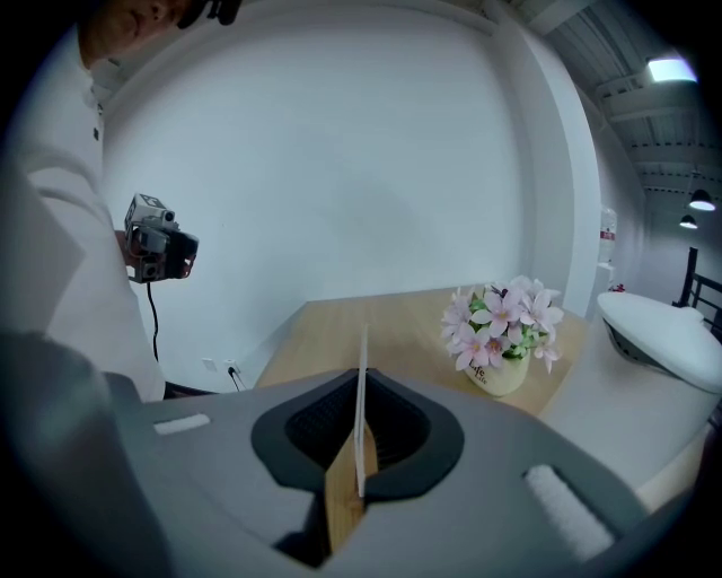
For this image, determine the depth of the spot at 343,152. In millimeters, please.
The spot at 343,152 sits about 547 mm away.
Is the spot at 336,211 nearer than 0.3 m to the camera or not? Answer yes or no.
No
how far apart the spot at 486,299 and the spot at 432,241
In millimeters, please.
That's roughly 506 mm.
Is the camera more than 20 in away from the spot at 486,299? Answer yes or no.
No
